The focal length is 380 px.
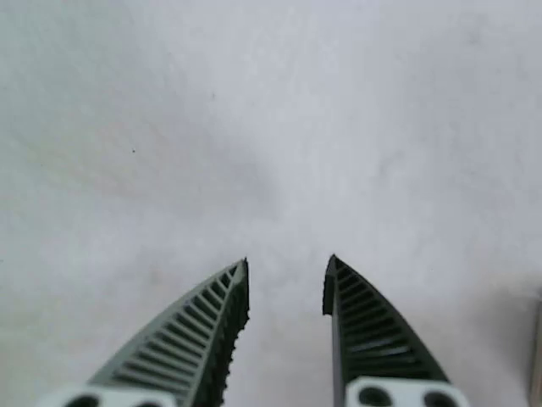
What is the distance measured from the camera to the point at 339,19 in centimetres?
13.7

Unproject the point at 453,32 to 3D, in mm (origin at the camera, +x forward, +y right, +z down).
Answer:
(141, 70, -61)

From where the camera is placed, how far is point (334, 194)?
145mm

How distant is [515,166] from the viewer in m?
0.150

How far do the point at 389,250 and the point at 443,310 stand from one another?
0.034 metres

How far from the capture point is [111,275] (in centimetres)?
14.5

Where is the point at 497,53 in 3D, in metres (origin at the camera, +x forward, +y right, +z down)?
(0.144, 0.088, -0.054)

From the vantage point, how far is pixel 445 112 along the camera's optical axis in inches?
5.75

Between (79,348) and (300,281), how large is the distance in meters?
0.088

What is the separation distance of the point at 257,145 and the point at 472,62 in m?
0.085

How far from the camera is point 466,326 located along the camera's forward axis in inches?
6.18

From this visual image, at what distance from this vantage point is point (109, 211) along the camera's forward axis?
0.463 ft

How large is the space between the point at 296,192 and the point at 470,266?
0.249 feet

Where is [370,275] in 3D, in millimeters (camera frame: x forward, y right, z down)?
(151, 42, 30)

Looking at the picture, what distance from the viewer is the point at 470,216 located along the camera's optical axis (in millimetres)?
150

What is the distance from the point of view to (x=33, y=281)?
0.145m

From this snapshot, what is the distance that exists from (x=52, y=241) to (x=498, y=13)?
7.24 inches

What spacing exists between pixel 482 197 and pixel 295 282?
8.0cm
